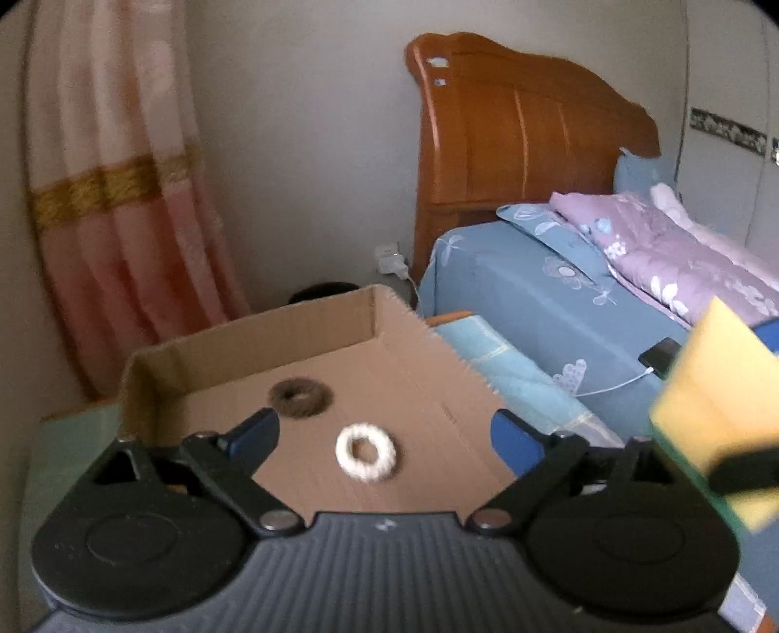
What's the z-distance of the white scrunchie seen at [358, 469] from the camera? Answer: 0.237 m.
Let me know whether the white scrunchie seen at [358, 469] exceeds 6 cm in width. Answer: No.
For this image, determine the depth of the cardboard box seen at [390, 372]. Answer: 0.345 m.
